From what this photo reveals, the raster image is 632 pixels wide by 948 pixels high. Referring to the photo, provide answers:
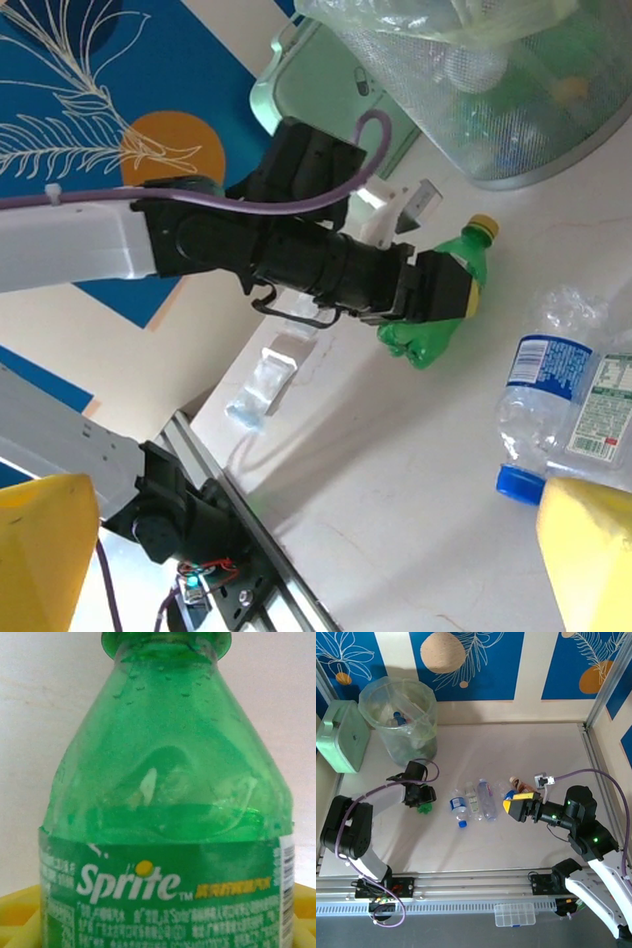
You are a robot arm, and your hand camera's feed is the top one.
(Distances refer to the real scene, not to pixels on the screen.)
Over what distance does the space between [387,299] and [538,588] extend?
225 mm

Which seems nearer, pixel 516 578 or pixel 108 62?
pixel 516 578

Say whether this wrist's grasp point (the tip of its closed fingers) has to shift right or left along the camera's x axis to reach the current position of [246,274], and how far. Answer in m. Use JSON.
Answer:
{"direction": "left", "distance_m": 0.051}

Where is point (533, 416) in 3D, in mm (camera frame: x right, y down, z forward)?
(147, 68, 350)

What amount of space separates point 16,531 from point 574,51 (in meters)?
0.544

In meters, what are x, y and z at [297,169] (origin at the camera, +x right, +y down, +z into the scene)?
(-0.014, -0.105, 0.368)

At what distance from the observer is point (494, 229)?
19.07 inches

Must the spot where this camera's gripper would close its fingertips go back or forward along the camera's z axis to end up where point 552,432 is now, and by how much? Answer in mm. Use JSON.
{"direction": "forward", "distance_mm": 240}

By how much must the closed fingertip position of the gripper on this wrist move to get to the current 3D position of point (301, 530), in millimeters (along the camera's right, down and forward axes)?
(-14, 176, 411)

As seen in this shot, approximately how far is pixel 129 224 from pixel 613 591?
0.326m

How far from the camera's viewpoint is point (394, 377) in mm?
537

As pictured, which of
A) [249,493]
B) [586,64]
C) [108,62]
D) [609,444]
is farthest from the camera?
[108,62]

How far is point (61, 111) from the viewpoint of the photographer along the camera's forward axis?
680 millimetres

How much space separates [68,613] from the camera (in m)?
0.086

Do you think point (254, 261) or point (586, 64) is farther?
point (586, 64)

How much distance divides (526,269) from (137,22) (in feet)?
1.998

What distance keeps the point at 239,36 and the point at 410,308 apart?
572 mm

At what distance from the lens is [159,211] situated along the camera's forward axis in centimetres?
33.7

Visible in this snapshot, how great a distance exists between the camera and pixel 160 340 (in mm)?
811

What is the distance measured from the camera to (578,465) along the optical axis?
11.70 inches

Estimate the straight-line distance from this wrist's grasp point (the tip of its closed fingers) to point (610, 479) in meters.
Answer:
0.259

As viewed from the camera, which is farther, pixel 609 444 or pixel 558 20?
pixel 558 20

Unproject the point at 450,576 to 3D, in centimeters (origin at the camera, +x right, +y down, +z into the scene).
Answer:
(9.8, 19.0, 37.6)

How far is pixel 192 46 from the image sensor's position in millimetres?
744

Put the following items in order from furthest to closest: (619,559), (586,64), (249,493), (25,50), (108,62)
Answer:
(108,62) → (25,50) → (249,493) → (586,64) → (619,559)

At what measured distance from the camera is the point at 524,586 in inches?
13.29

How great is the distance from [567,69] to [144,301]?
2.026 feet
